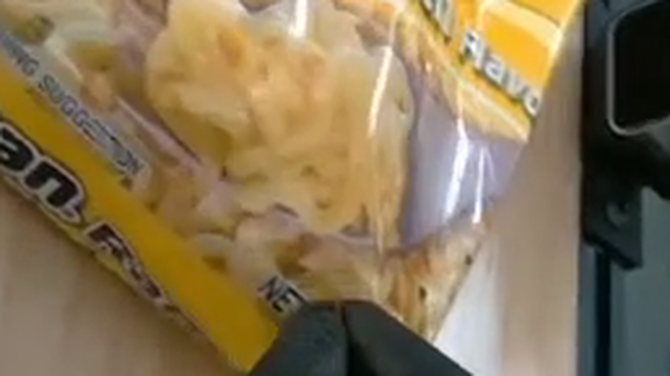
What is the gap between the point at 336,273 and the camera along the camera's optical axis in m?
0.10

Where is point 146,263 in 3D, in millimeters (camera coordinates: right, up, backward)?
(-24, -10, -106)

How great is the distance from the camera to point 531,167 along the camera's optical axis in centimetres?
20.2

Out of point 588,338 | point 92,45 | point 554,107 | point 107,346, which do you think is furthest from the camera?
point 554,107

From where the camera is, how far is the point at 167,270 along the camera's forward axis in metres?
0.11

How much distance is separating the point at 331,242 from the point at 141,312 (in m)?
0.03

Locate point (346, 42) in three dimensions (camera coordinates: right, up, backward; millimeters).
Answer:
(1, 19, -110)

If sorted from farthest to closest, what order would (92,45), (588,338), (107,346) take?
(588,338) → (107,346) → (92,45)

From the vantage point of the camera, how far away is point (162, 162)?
9.8cm

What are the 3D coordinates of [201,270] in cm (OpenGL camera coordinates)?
(-1.7, -1.0, -10.4)

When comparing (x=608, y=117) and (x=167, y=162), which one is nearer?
(x=167, y=162)

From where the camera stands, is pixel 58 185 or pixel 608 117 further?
pixel 608 117

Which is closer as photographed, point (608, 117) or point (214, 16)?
point (214, 16)

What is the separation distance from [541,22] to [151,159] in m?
0.07

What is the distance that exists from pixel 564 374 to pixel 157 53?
12.5cm

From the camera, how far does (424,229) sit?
114 mm

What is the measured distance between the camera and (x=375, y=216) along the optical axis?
0.351 feet

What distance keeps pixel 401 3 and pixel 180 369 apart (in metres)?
0.06

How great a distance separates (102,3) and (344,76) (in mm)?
32

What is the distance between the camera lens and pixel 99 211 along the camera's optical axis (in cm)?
10.3

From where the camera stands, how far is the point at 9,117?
9.7 cm

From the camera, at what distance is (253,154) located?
0.325ft
